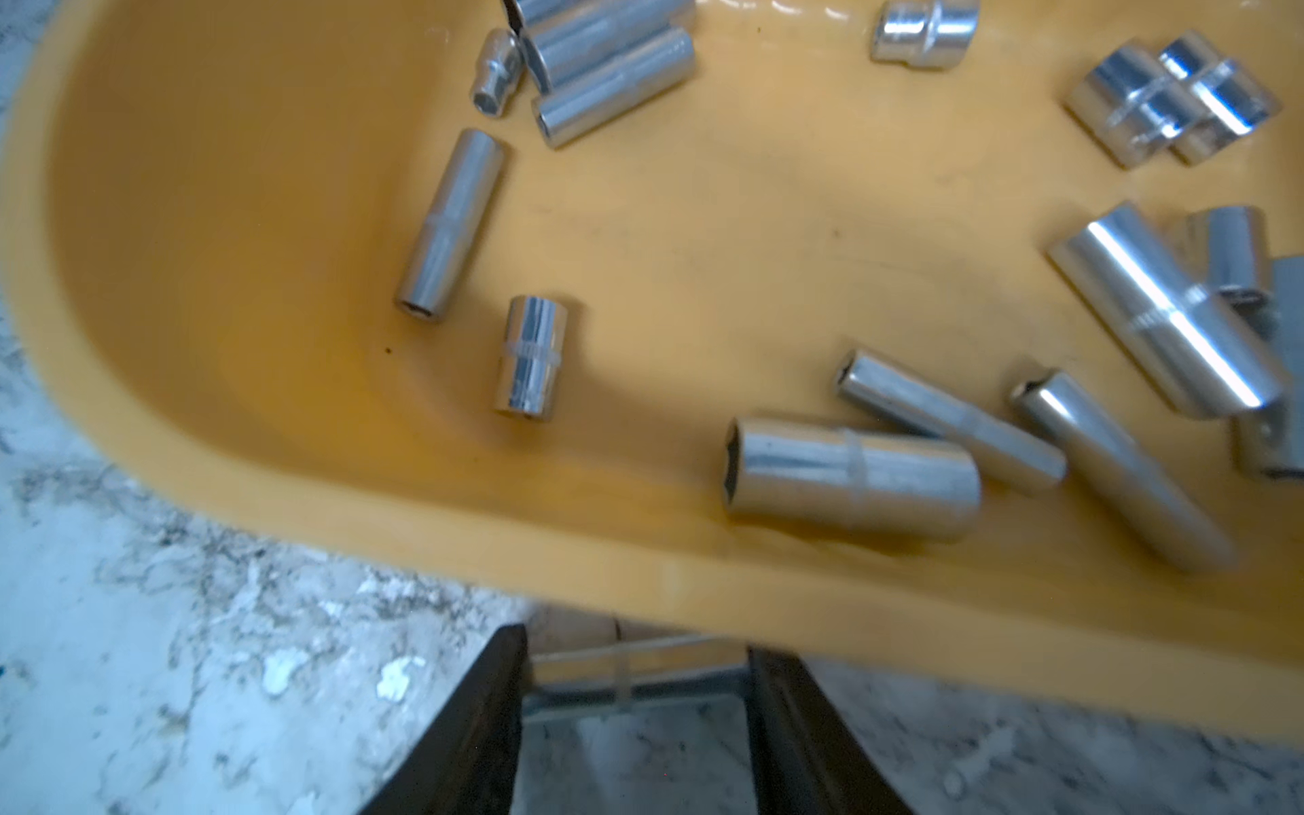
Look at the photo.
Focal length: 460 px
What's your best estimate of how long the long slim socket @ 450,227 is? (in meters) Around 0.048 meters, longest side.
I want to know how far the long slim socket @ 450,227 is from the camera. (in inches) About 4.4 inches from the camera.
